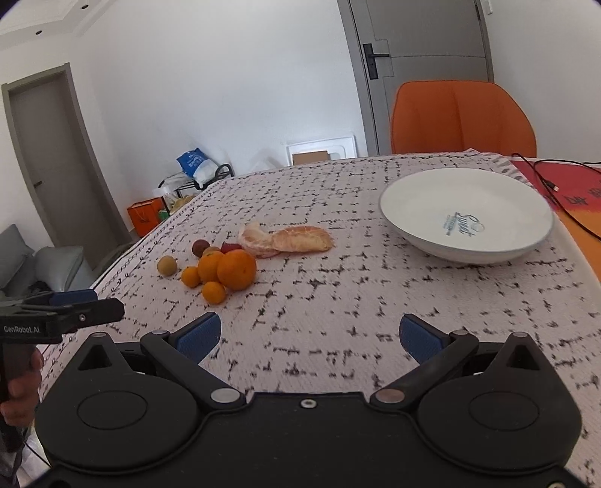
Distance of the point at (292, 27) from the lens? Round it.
136 centimeters
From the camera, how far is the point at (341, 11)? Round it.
123 centimeters
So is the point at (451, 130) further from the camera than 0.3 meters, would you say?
yep
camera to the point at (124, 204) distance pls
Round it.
243 centimeters
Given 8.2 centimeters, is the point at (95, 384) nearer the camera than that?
yep
